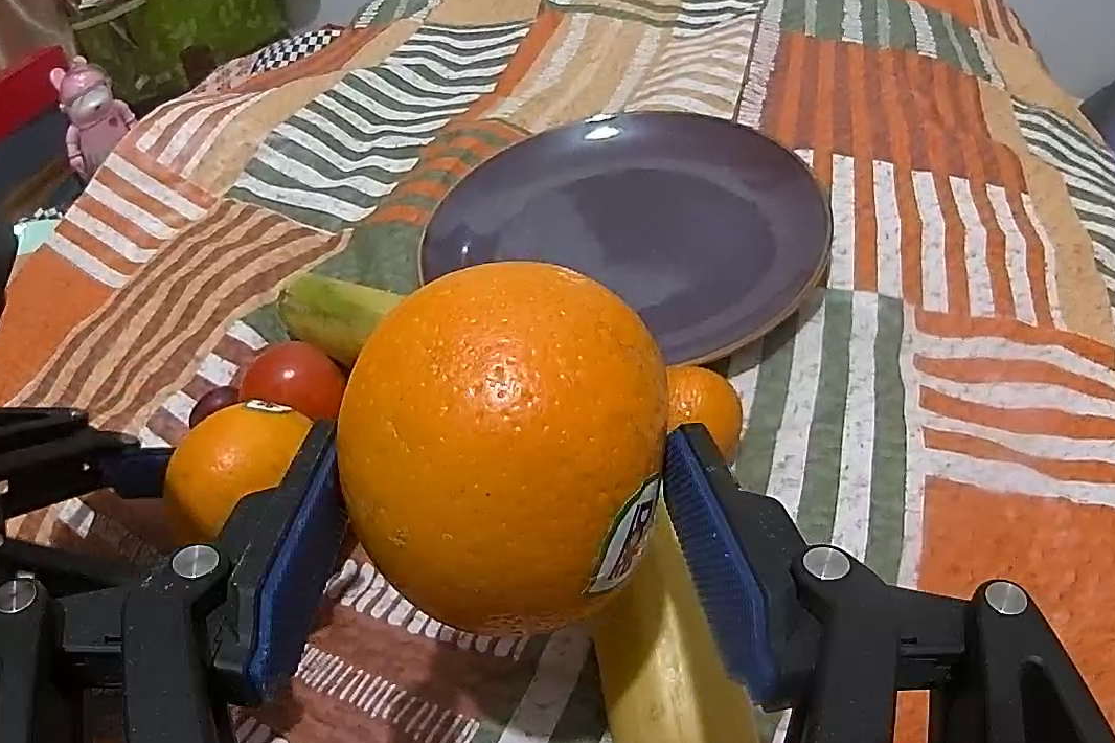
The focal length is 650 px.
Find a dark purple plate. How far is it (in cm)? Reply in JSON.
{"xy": [689, 216], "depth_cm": 30.8}
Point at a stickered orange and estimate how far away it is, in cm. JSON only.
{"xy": [503, 400], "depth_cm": 9.4}
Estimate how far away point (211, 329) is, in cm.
29.8
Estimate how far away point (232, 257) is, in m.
0.347
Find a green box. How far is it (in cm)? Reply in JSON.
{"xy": [219, 3], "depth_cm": 141.0}
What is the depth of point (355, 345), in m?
0.244
